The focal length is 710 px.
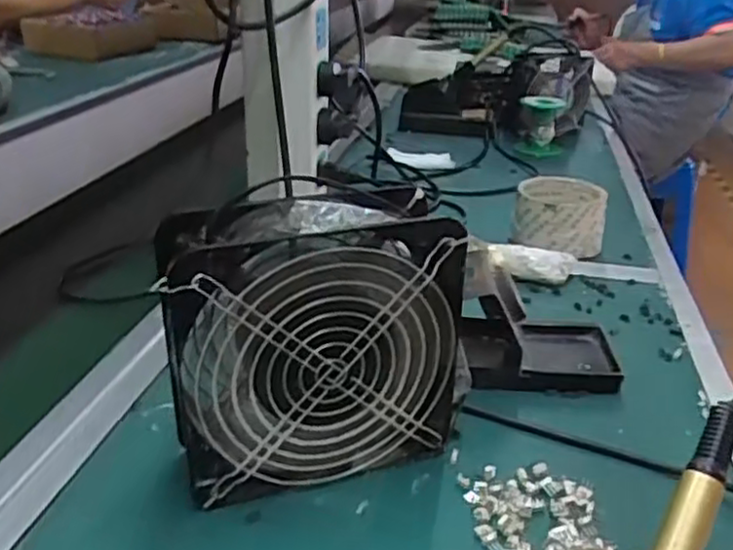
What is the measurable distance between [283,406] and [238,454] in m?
0.03

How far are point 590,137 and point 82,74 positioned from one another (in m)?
1.05

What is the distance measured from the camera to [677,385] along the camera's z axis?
0.49 meters

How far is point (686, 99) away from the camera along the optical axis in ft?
5.97

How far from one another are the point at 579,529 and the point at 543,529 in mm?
19

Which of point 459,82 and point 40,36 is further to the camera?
point 40,36

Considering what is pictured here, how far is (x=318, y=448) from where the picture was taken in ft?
1.25

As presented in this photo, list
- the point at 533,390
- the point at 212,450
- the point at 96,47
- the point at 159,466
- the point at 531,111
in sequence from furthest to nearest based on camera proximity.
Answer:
1. the point at 96,47
2. the point at 531,111
3. the point at 533,390
4. the point at 159,466
5. the point at 212,450

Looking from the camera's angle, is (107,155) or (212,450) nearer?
(212,450)

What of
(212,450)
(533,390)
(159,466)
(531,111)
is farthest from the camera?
(531,111)

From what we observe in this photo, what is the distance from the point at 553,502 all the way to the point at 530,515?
0.052ft

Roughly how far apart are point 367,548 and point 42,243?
44.2 centimetres

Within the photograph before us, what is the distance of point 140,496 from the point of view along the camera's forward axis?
0.38m

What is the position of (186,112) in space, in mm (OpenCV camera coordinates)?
(-227, -205, 903)

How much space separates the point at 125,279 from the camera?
58.0cm

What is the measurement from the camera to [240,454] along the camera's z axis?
36.5 cm

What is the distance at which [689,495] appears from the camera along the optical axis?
0.718 ft

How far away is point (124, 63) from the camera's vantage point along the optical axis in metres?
1.64

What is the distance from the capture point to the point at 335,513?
37.9 centimetres

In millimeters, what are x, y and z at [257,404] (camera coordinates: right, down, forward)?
(-54, 65, 358)

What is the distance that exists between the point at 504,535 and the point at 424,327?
4.44 inches

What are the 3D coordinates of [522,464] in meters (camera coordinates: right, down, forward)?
(0.090, 0.109, 0.408)

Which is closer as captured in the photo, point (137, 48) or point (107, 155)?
point (107, 155)
